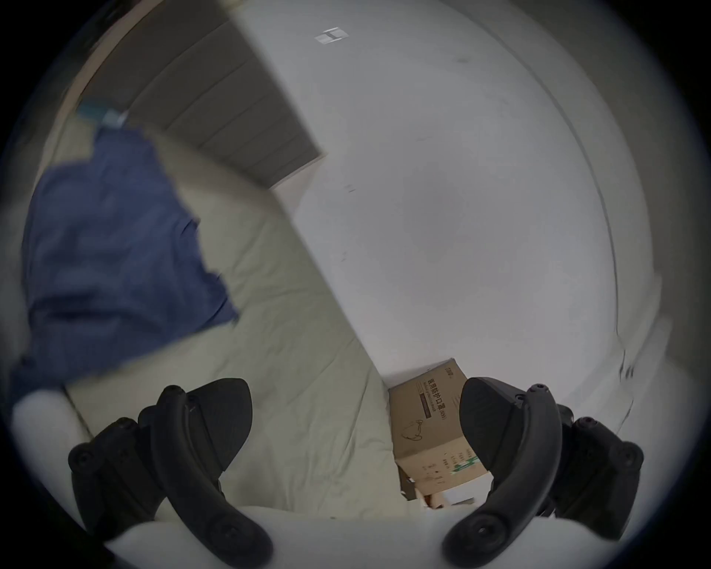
Input: So which is further, the spot at 274,252 or the spot at 497,255?
Output: spot at 497,255
Input: So which is further, the spot at 463,210 or the spot at 432,369?
Output: spot at 432,369
Input: Length of the straight line joining the spot at 432,369 and the spot at 274,252, in inches? Leave out the unit.
Output: 47.4
Input: What is the depth value of the spot at 411,113, in inches? Leave out the unit.
Output: 39.9
